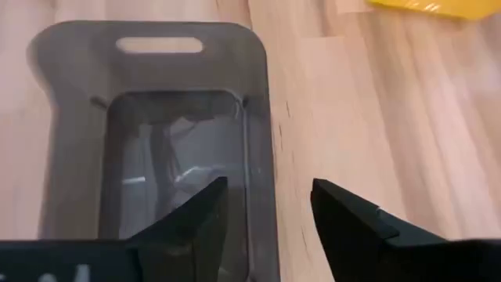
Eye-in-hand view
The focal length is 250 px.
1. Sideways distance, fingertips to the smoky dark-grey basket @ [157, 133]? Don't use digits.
Four inches to the left.
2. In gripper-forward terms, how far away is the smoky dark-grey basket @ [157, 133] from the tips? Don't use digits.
Five inches.
